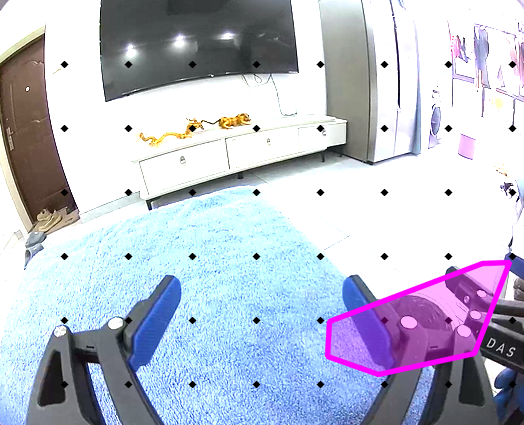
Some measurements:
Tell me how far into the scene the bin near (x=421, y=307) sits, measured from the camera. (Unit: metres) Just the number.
0.412

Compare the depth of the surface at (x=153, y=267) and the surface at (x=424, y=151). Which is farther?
surface at (x=424, y=151)

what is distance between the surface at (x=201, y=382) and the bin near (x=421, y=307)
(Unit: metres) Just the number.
0.530

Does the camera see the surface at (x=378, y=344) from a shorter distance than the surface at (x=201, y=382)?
yep

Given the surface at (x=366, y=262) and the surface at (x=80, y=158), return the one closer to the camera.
surface at (x=366, y=262)

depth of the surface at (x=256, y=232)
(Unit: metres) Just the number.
0.336

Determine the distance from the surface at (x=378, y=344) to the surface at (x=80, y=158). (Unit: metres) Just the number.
1.792

